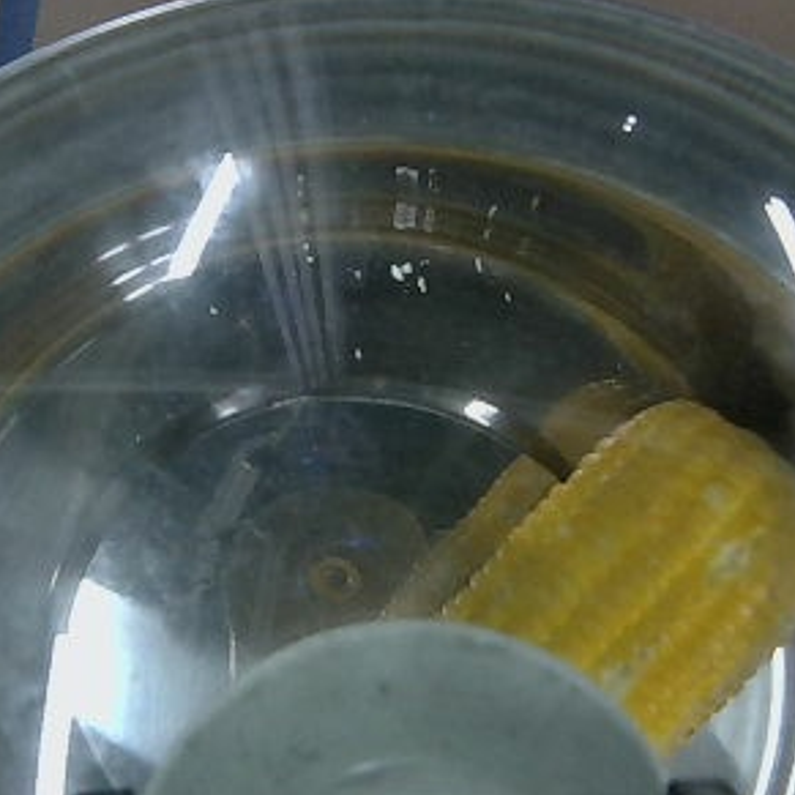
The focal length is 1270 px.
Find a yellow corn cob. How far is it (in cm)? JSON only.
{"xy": [676, 561], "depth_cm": 22.9}
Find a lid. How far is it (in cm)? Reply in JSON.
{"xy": [118, 386], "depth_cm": 26.1}
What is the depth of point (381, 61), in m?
0.188
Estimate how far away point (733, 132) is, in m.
0.188
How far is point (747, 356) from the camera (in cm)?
22.7
